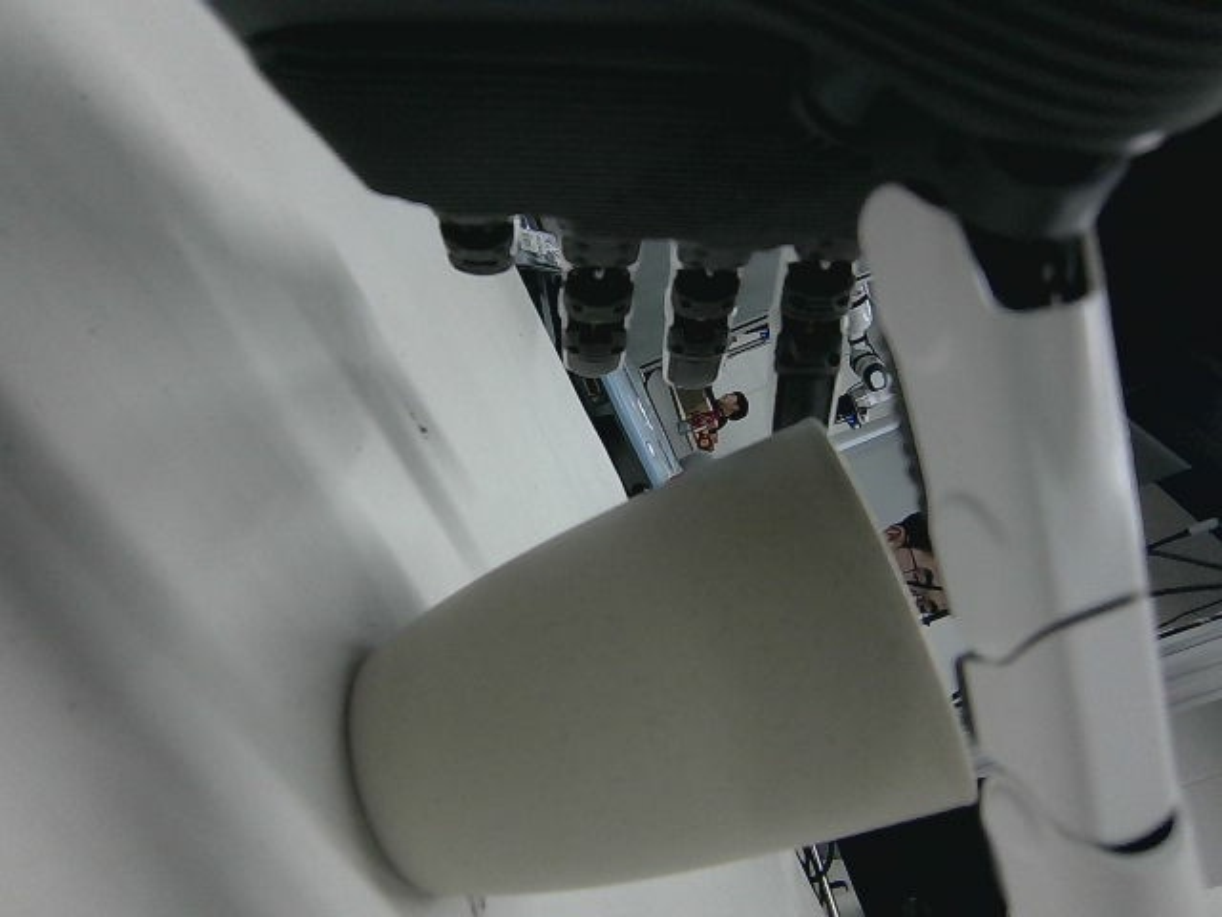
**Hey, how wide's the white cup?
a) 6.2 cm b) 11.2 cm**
a)

